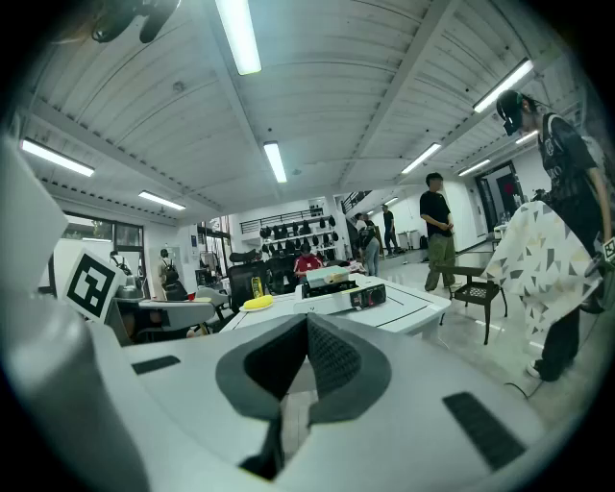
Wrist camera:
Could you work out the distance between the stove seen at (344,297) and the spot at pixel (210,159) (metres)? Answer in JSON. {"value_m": 2.88}
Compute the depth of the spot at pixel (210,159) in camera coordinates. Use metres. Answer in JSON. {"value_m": 2.02}
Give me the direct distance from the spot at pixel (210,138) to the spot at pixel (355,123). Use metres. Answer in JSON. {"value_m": 2.22}
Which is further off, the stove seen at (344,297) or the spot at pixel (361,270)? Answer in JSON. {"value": "spot at pixel (361,270)"}
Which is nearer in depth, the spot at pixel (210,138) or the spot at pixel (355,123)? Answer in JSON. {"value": "spot at pixel (210,138)"}
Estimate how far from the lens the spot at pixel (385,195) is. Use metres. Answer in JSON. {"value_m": 4.35}
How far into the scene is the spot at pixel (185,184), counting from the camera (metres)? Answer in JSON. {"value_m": 2.41}
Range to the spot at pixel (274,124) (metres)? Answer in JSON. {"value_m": 1.71}
